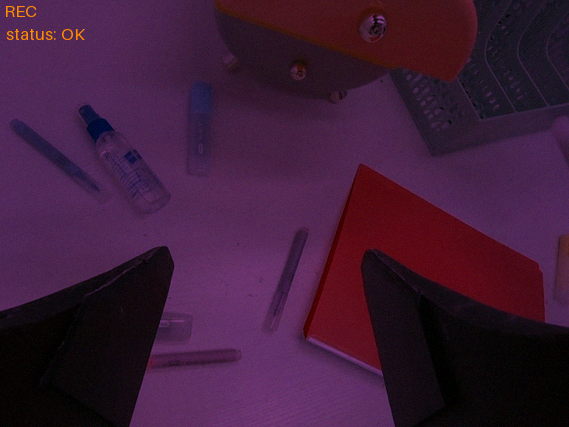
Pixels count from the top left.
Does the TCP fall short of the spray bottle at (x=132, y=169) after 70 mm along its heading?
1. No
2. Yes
2.
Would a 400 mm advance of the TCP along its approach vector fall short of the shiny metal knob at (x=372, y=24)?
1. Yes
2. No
2.
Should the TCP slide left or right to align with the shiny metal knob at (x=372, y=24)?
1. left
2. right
2.
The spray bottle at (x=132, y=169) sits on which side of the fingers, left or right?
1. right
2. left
2.
